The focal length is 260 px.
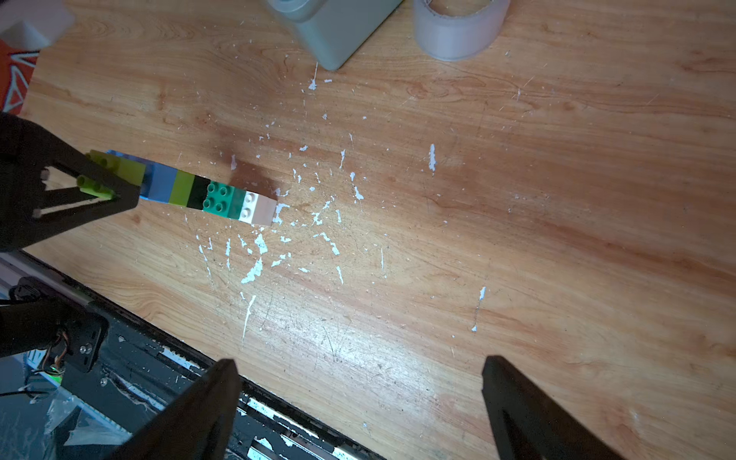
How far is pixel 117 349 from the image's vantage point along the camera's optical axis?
36.5cm

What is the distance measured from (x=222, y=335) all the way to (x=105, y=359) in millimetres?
200

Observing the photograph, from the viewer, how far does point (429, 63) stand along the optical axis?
0.29 m

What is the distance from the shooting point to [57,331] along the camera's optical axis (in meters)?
0.37

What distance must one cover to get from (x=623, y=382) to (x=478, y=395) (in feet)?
0.39

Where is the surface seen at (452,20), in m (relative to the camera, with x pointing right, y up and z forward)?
(0.088, 0.180, 0.245)

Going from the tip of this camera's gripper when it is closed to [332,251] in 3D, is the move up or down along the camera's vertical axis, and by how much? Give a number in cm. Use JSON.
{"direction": "up", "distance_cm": 2.1}

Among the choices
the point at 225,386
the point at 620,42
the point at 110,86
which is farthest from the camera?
the point at 110,86

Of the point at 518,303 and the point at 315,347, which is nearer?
the point at 518,303

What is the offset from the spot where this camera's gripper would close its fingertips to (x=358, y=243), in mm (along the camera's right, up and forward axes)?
(-2, 30, 197)

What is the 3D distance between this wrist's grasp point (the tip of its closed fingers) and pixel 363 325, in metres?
0.19

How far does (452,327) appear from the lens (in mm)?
260

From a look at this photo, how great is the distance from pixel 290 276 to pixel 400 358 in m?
0.15

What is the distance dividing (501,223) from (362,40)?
246 millimetres

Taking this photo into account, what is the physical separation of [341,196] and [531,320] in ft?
0.74

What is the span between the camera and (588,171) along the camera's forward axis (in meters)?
0.24

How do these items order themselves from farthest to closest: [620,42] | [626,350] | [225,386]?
[620,42] → [626,350] → [225,386]

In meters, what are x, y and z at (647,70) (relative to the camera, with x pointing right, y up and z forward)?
(0.270, 0.133, 0.241)

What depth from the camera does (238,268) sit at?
1.072 feet

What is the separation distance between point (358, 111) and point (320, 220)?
130 mm

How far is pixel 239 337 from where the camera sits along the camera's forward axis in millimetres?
317

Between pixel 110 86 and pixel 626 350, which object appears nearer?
pixel 626 350

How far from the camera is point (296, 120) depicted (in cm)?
32.7

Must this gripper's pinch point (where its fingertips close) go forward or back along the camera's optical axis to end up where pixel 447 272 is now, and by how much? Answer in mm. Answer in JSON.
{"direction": "forward", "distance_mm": 171}

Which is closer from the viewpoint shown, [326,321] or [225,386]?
[225,386]

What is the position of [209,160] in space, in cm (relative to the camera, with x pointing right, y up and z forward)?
(-20.7, 8.1, 35.5)

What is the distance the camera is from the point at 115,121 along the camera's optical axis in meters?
0.41
